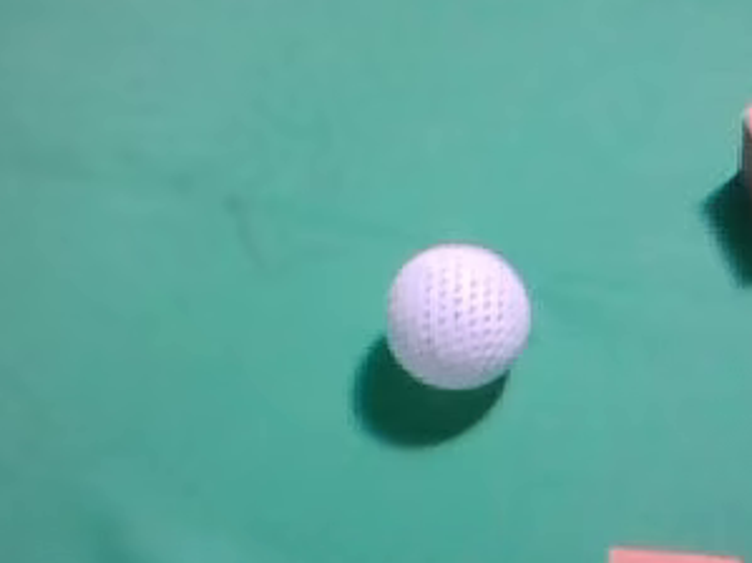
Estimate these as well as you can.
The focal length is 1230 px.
[request] What's the minimum gripper opening that fits around the ball at pixel (458, 320)? I need it in meters. Number only.
[reply] 0.040
